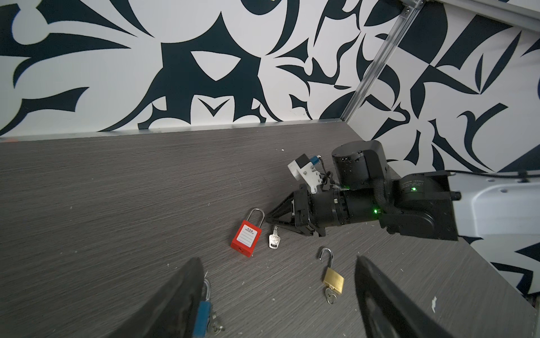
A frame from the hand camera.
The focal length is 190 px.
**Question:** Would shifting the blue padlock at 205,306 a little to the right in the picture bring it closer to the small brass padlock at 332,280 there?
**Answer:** yes

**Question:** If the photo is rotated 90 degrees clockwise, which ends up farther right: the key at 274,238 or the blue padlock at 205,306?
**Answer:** the key

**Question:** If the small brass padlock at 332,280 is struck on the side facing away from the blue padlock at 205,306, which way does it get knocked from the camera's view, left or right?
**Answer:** left

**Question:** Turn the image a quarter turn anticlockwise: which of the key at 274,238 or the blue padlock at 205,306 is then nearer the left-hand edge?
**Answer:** the key

